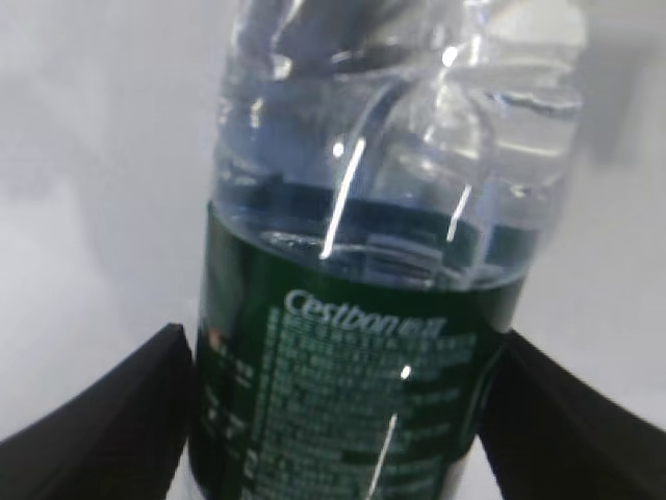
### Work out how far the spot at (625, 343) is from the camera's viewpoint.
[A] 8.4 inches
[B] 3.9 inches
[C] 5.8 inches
[C]

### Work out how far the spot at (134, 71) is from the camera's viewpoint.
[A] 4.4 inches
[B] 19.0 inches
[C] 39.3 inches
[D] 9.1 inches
[A]

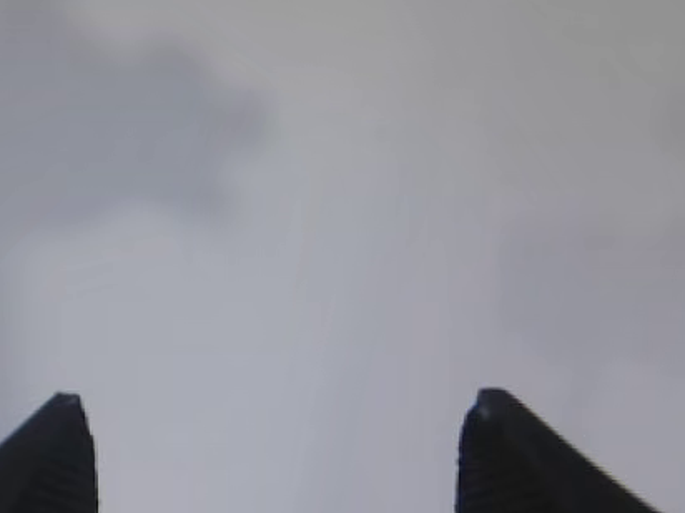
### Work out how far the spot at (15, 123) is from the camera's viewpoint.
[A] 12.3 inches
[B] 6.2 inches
[A]

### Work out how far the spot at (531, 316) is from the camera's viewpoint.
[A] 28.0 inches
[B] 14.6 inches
[B]

